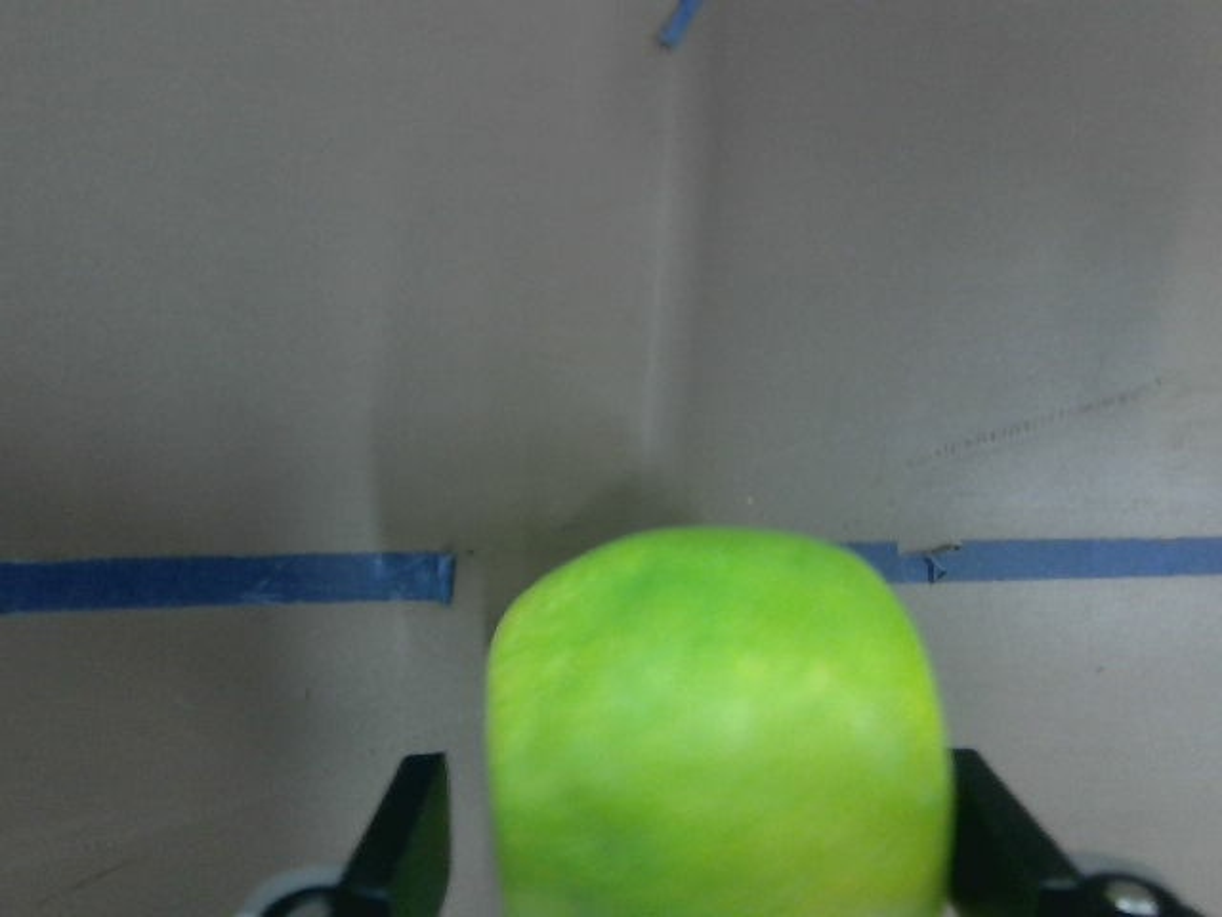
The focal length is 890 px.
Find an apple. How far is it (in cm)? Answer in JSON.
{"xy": [718, 740], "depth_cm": 14.4}
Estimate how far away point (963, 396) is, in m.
0.21
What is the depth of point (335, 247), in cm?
16.9
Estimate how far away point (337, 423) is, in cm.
17.7
